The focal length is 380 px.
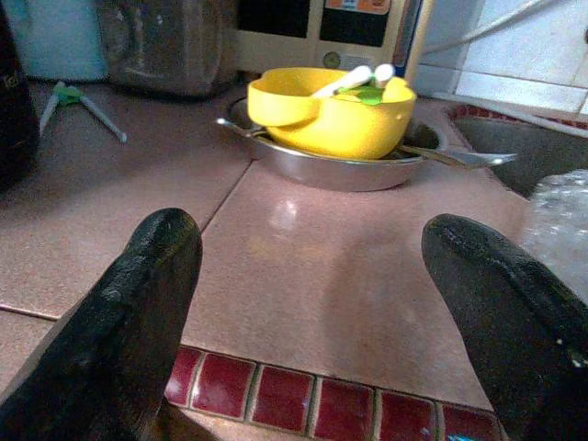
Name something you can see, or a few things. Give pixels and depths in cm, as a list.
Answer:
- shallow steel dish (321, 170): 23.9 cm

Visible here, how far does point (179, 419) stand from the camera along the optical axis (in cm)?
12.6

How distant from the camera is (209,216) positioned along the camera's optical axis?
20.8 cm

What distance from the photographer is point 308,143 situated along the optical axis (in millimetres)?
234

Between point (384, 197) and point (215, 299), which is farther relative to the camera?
point (384, 197)

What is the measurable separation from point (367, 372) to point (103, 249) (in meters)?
0.130

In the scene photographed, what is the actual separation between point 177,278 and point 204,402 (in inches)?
2.60

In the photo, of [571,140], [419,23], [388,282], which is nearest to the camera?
[388,282]

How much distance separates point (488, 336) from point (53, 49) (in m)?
0.442

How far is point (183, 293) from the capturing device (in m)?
0.085

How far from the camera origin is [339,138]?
0.228 m

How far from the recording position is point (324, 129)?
0.224 metres

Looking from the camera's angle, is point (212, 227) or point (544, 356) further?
point (212, 227)

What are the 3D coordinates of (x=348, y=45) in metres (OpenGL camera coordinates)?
(0.056, 0.192, -0.413)

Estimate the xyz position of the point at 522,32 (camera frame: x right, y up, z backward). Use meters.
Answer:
(0.317, 0.262, -0.526)

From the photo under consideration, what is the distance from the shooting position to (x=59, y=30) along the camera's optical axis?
14.03 inches

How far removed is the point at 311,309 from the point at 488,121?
473 millimetres

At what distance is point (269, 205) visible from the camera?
0.743 ft
